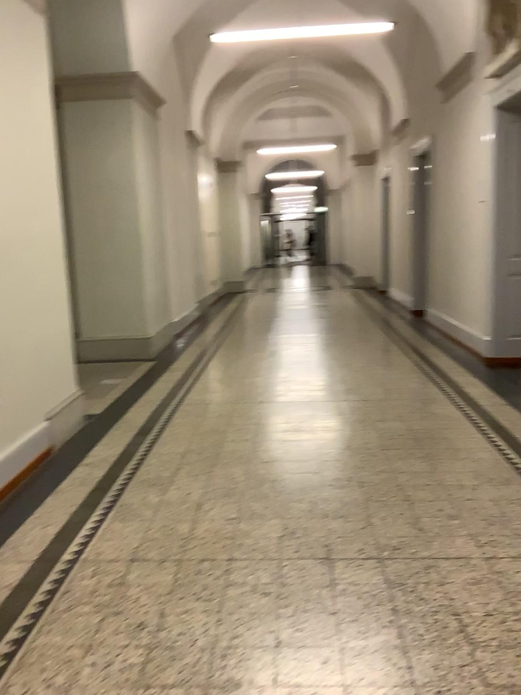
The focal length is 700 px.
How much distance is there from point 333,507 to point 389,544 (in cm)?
44

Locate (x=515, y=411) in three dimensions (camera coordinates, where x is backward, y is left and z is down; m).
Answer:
(-4.88, -1.75, 0.44)

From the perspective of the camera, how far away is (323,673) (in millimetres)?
2101

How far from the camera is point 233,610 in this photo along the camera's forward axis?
2.47 meters

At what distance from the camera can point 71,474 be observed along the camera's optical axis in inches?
152

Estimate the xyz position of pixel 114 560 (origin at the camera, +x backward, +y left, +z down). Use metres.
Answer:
(-2.87, 0.59, 0.87)

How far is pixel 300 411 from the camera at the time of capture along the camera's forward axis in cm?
498

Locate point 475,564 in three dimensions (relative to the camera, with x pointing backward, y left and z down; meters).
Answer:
(-2.75, -0.83, 0.83)

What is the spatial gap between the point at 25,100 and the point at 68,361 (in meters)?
1.78

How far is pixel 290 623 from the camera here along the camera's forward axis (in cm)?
237

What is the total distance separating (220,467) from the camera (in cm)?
393

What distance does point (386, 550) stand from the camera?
2.87 m

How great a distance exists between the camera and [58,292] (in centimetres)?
478

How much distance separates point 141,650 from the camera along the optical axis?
2250 millimetres
